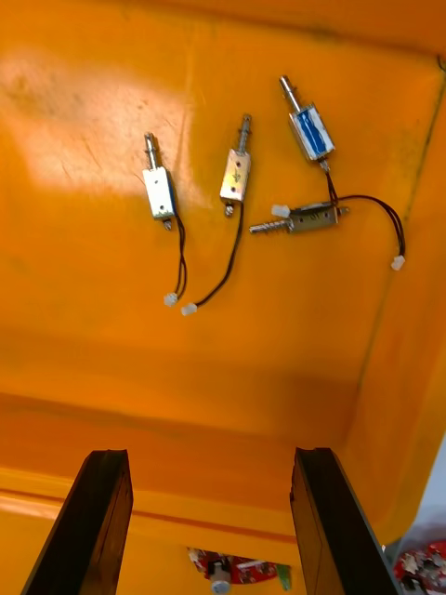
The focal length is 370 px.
- range to the point at (136, 471): 0.222 m
- the point at (154, 584) or the point at (45, 276) farther away: the point at (154, 584)
- the point at (60, 164) depth estimate: 0.233 m
- the point at (104, 273) observed depth: 0.248 m
- the point at (268, 402) distance to camera: 0.266 m
- lens-to-point at (33, 384) distance: 0.268 m
- est. distance the point at (60, 164) to the point at (136, 471): 0.199 m
